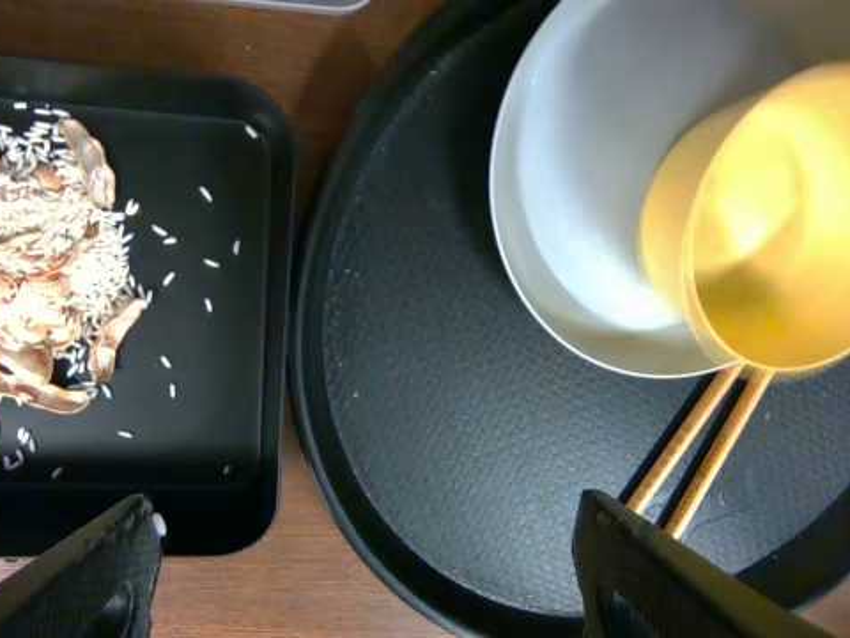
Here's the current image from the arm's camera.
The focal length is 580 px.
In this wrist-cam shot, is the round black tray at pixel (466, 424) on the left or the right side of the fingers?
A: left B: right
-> B
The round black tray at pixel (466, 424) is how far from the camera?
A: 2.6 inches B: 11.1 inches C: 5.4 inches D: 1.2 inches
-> B
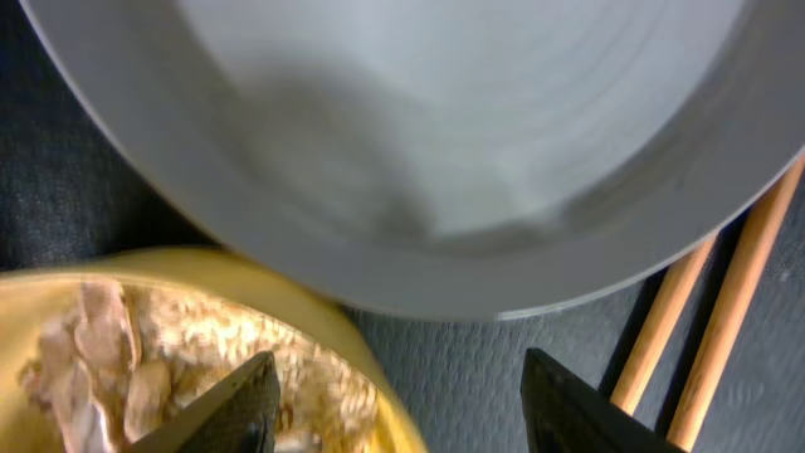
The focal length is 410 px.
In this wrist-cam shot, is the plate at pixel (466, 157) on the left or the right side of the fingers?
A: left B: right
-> B
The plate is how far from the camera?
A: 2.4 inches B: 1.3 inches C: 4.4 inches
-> C
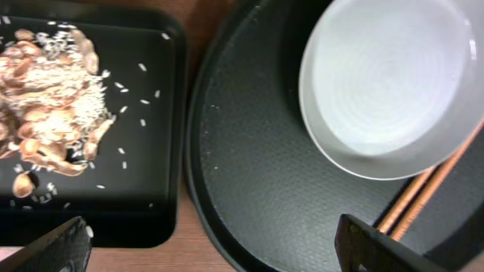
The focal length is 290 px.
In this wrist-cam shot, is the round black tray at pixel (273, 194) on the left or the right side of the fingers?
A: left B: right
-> B
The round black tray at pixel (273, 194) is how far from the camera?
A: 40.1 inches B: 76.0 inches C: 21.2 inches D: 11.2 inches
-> D
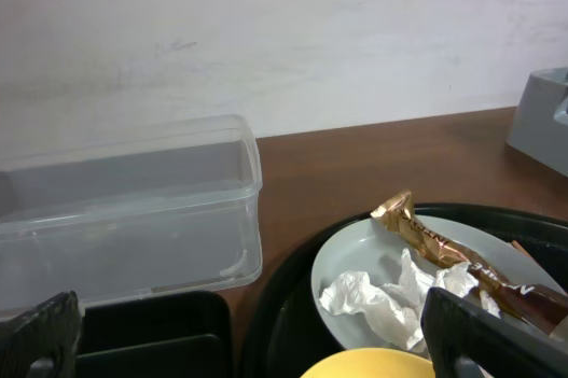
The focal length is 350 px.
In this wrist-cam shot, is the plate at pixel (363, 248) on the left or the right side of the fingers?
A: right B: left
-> A
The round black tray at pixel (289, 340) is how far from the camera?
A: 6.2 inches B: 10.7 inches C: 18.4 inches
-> B
